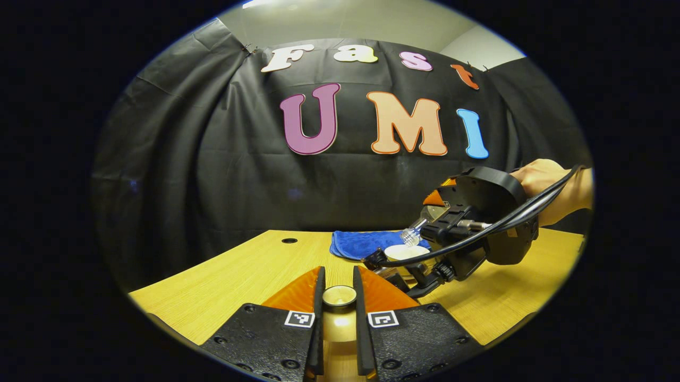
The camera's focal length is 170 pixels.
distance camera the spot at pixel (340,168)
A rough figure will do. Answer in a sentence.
It's 627 mm away.
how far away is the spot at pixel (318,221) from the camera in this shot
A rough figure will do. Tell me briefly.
Approximately 652 mm.
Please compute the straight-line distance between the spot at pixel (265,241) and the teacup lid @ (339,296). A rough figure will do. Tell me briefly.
Roughly 478 mm.
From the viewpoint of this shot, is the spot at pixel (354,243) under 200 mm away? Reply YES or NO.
NO
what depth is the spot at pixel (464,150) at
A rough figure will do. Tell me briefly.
599 mm, roughly.
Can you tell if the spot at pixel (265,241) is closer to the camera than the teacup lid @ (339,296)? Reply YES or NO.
NO
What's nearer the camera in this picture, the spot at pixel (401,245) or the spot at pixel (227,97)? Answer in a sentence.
That would be the spot at pixel (401,245).
